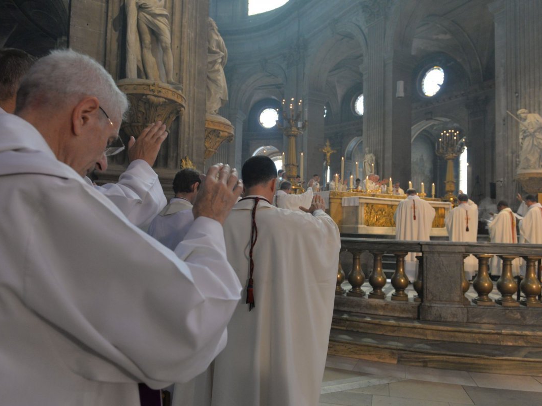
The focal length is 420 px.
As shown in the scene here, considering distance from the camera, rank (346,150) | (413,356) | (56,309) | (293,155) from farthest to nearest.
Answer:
(346,150) → (293,155) → (413,356) → (56,309)

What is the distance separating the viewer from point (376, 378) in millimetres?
3643

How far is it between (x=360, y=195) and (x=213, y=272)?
10.4 m

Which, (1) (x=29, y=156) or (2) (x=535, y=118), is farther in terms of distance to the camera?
(2) (x=535, y=118)

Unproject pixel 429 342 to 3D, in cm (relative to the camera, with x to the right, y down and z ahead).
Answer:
(160, 140, 424)

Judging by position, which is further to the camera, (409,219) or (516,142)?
(516,142)

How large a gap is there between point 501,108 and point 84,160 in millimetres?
16750

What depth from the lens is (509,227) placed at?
9176 millimetres

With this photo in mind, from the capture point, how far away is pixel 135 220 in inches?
69.5

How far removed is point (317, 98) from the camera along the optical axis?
24.0 meters

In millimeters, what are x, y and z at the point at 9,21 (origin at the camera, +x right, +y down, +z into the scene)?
(-8012, -5574, 13030)

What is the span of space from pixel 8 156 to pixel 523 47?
55.4 feet

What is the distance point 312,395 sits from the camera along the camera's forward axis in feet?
7.88

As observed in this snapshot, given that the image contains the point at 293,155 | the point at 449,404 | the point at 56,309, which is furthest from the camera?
the point at 293,155

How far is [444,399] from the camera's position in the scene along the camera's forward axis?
318cm

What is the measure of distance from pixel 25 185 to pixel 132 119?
551 centimetres

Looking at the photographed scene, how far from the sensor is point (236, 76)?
28.4 m

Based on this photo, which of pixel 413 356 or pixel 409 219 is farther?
pixel 409 219

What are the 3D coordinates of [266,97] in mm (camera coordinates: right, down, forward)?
(-368, -8582, 34252)

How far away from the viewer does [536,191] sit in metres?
13.3

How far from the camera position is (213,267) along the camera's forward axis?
943 mm

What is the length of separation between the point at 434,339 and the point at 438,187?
2784 centimetres

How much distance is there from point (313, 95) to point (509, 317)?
20724mm
